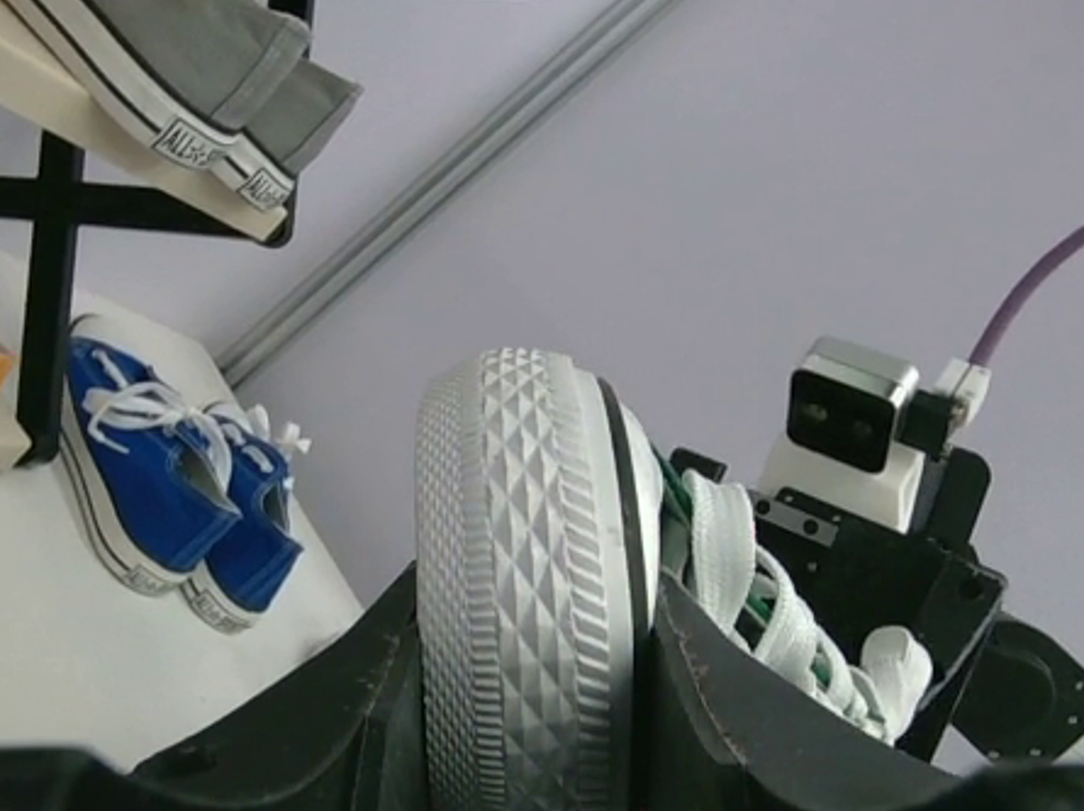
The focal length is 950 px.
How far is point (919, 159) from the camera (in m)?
0.841
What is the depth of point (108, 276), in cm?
83.9
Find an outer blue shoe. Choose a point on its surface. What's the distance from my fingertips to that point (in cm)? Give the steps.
Where the fingertips would meet: pixel (542, 586), depth ≈ 14.9 cm
Outer blue shoe: pixel (147, 461), depth ≈ 60.6 cm
Ahead = object depth - fingertip depth = 60.6 - 14.9 = 45.7 cm
Right of the fingertips ≈ -25.0 cm
Down from the fingertips ≈ -2.1 cm
Distance = √(ahead² + right² + down²) = √(45.7² + (-25.0)² + (-2.1)²) = 52.1 cm
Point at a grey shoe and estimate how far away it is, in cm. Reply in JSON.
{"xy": [174, 54], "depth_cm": 37.0}
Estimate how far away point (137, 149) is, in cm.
40.4
